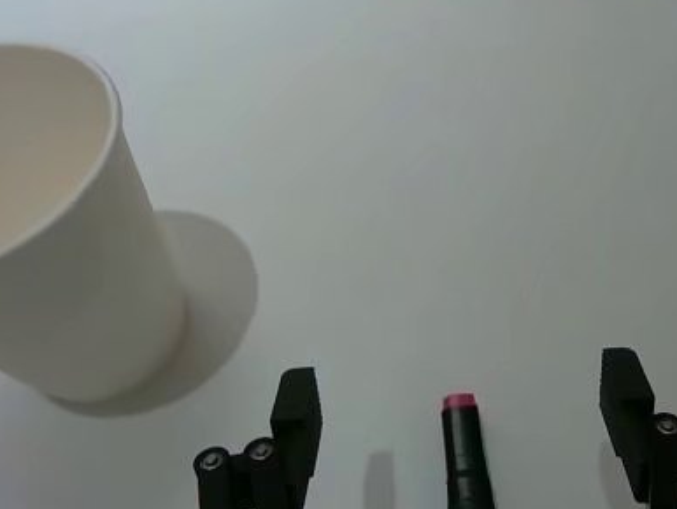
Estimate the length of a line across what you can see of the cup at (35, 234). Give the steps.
Physical span ≈ 11.6 cm
Endpoints: (35, 46), (35, 387)
Span in the image = 387 - 46 = 341 px
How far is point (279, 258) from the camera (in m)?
0.311
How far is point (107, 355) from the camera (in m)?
0.236
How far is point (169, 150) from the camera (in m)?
0.348
